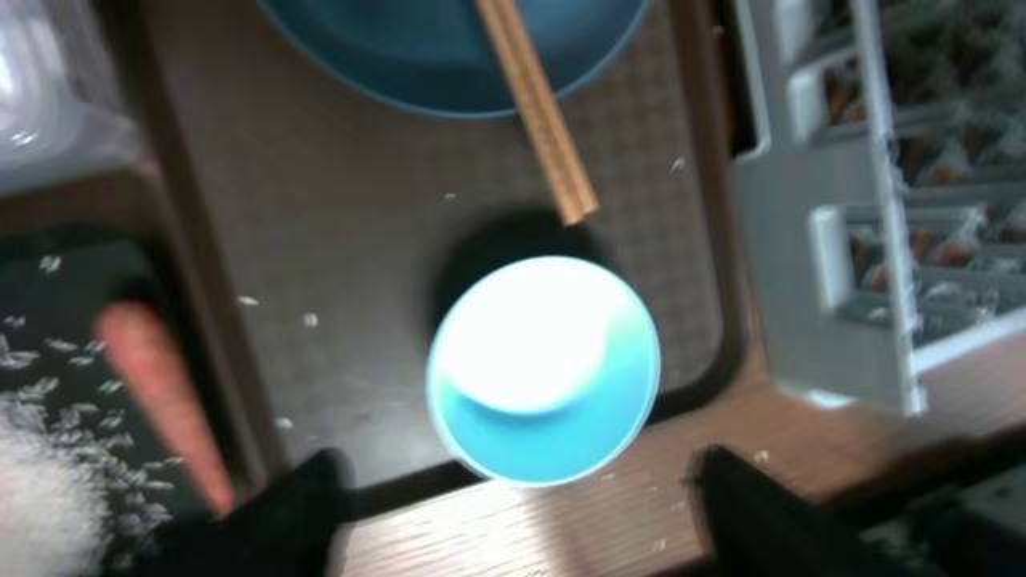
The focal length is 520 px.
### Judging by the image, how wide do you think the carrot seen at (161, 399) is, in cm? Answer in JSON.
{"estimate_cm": 2.6}

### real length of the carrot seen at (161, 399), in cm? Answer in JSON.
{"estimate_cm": 10.9}

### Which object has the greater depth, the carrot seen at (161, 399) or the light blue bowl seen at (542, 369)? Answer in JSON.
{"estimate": "light blue bowl"}

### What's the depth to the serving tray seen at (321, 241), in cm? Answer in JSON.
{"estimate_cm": 27.5}

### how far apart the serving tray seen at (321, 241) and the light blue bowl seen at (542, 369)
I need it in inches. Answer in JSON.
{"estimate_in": 5.7}

